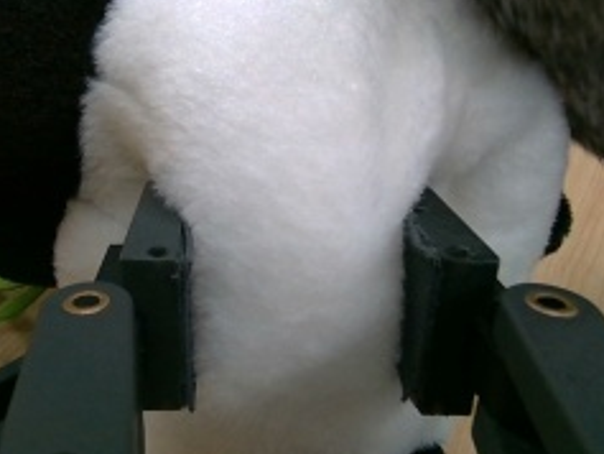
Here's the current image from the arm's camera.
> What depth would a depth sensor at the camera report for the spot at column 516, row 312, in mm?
About 72 millimeters.
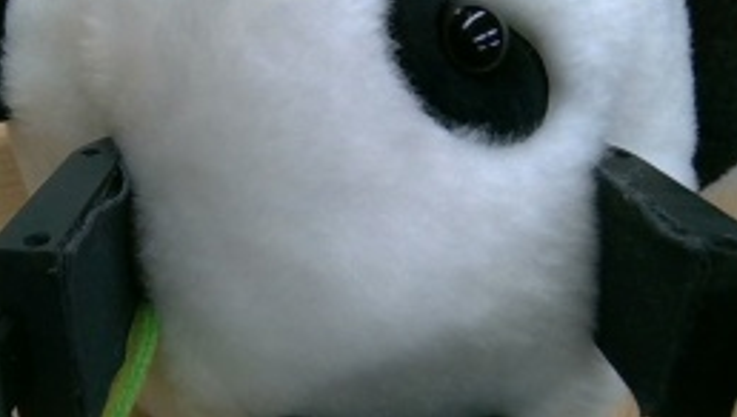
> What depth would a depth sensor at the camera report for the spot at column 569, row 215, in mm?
About 85 millimeters.
